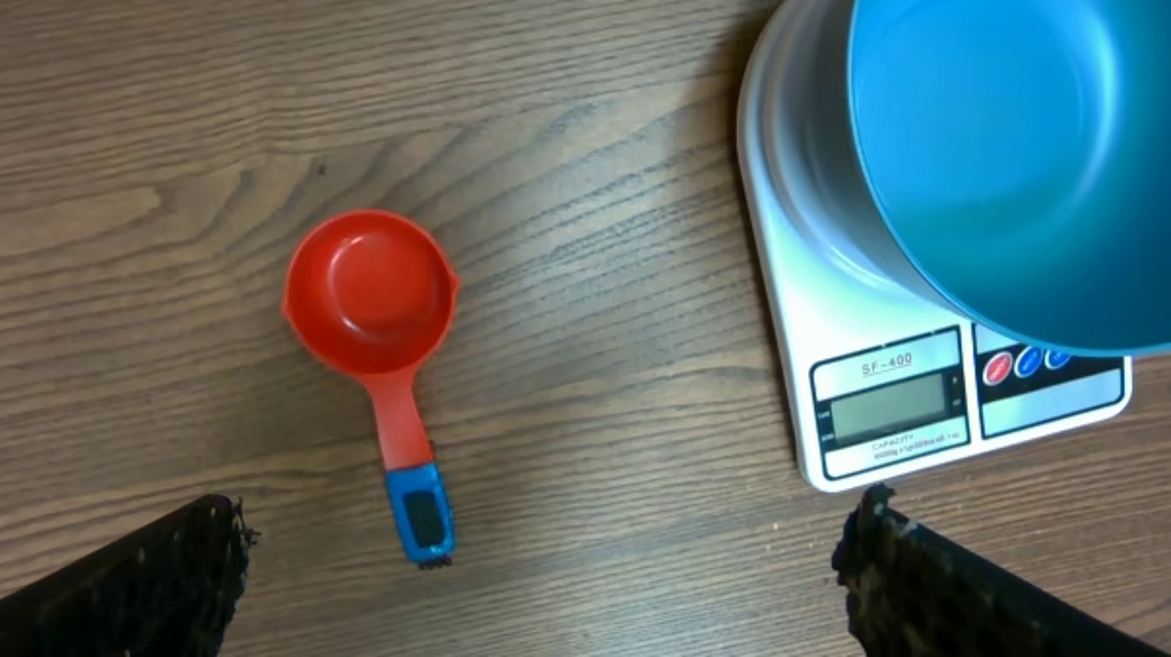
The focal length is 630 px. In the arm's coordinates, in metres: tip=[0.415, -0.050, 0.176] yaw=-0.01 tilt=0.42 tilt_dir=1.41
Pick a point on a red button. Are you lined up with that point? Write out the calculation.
Red button: at (997, 373)
Spot straight below the gripper: (523, 368)
Gap right in the image ≈ 0.204 m
Gap up in the image ≈ 0.000 m
Image right, in the arm's axes = (cos(yaw), sin(yaw)) = (cos(-0.01), sin(-0.01)) = (1.000, -0.010)
Image up, in the arm's axes = (-sin(yaw), cos(yaw)) = (0.010, 1.000)
Move = gap right × image right + gap up × image up = 0.204 × (1.000, -0.010) + 0.000 × (0.010, 1.000) = (0.204, -0.002) m
New position = tip + move = (0.415, -0.050) + (0.204, -0.002) = (0.619, -0.052) m
Distance to move = √(0.204² + (-0.002)²) = 0.204 m
Lined up (within 0.02 m)? 0.204 ≥ 0.02, so no
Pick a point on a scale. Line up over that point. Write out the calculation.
Scale: at (919, 392)
Spot straight below the gripper: (523, 368)
Gap right in the image ≈ 0.169 m
Gap up in the image ≈ -0.008 m
Image right, in the arm's axes = (cos(yaw), sin(yaw)) = (cos(-0.01), sin(-0.01)) = (1.000, -0.010)
Image up, in the arm's axes = (-sin(yaw), cos(yaw)) = (0.010, 1.000)
Move = gap right × image right + gap up × image up = 0.169 × (1.000, -0.010) + (-0.008) × (0.010, 1.000) = (0.169, -0.010) m
New position = tip + move = (0.415, -0.050) + (0.169, -0.010) = (0.584, -0.060) m
Distance to move = √(0.169² + (-0.010)²) = 0.169 m
Already lined up (within 0.02 m)? 0.169 ≥ 0.02, so no
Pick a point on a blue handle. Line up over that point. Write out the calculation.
Blue handle: at (415, 483)
Spot straight below the gripper: (523, 368)
Gap right in the image ≈ -0.044 m
Gap up in the image ≈ -0.045 m
Image right, in the arm's axes = (cos(yaw), sin(yaw)) = (cos(-0.01), sin(-0.01)) = (1.000, -0.010)
Image up, in the arm's axes = (-sin(yaw), cos(yaw)) = (0.010, 1.000)
Move = gap right × image right + gap up × image up = -0.044 × (1.000, -0.010) + (-0.045) × (0.010, 1.000) = (-0.044, -0.045) m
New position = tip + move = (0.415, -0.050) + (-0.044, -0.045) = (0.371, -0.095) m
Distance to move = √((-0.044)² + (-0.045)²) = 0.063 m
Already lined up (within 0.02 m)? 0.063 ≥ 0.02, so no
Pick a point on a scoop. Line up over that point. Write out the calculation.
Scoop: at (371, 289)
Spot straight below the gripper: (523, 368)
Gap right in the image ≈ -0.063 m
Gap up in the image ≈ 0.034 m
Image right, in the arm's axes = (cos(yaw), sin(yaw)) = (cos(-0.01), sin(-0.01)) = (1.000, -0.010)
Image up, in the arm's axes = (-sin(yaw), cos(yaw)) = (0.010, 1.000)
Move = gap right × image right + gap up × image up = -0.063 × (1.000, -0.010) + 0.034 × (0.010, 1.000) = (-0.063, 0.035) m
New position = tip + move = (0.415, -0.050) + (-0.063, 0.035) = (0.352, -0.015) m
Distance to move = √((-0.063)² + 0.035²) = 0.072 m
Already lined up (within 0.02 m)? 0.072 ≥ 0.02, so no
